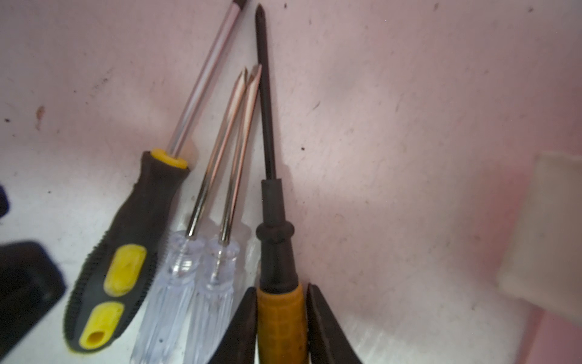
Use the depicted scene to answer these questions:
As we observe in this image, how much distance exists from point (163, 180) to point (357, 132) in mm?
82

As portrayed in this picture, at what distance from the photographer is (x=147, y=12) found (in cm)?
8.8

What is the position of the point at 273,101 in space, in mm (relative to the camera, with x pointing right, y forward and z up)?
(-3, 88, 33)

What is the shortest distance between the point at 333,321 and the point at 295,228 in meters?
0.036

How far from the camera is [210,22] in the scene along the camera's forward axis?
87 mm

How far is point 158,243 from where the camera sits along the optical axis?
8.7cm

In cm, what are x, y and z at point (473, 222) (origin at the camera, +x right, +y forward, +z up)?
(8.4, 8.8, -1.6)

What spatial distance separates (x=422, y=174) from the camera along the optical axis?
8.7 cm

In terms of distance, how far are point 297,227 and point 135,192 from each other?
0.069 metres

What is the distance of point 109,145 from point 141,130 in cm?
1.7

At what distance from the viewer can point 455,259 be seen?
0.090 m

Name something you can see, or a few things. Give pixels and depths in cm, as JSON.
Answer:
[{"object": "amber-handled screwdriver", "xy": [281, 314], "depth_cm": 7.9}]

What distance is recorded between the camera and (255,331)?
8.1cm

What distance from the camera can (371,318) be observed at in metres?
0.096

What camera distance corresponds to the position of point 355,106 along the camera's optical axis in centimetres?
8.6
